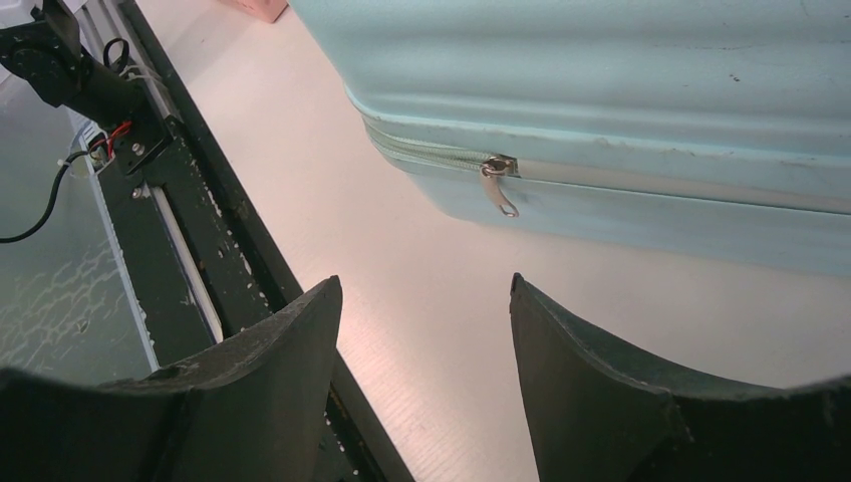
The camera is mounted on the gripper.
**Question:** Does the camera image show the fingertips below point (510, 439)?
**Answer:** No.

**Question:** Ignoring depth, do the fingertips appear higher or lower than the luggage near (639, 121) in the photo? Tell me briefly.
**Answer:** In the photo, the fingertips appear lower than the luggage near (639, 121).

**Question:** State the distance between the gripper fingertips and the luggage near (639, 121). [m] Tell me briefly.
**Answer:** The separation between the fingertips and the luggage near (639, 121) measures 0.092 m.

